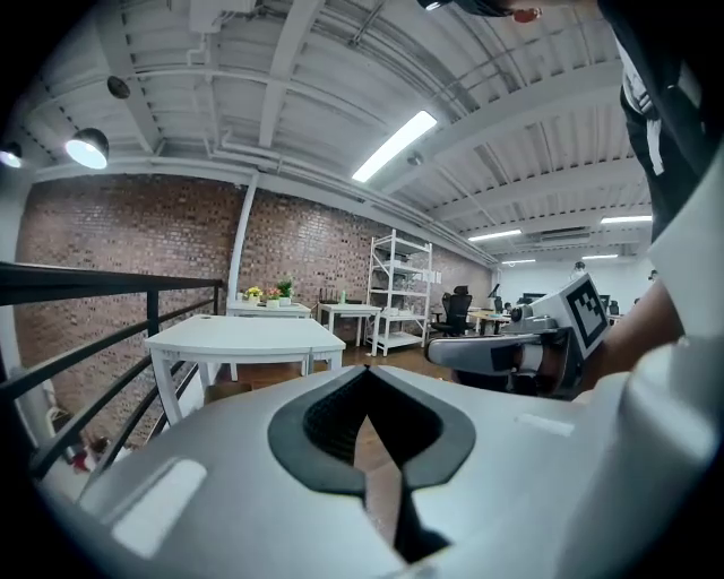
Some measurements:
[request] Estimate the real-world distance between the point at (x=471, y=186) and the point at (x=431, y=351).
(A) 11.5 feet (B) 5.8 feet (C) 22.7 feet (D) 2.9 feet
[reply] A
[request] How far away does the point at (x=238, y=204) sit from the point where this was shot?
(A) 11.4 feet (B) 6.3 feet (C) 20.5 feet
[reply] B
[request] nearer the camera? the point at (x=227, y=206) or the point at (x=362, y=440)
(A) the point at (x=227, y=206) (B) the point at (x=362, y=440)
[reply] B
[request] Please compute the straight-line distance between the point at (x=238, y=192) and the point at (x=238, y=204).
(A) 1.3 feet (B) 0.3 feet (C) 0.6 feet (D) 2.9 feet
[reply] C
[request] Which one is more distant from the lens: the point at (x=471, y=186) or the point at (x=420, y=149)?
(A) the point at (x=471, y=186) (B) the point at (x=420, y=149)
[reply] A
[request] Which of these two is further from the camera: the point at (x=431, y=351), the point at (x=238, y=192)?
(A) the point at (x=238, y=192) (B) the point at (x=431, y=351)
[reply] A
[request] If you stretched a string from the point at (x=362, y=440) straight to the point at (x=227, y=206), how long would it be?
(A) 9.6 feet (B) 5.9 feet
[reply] A
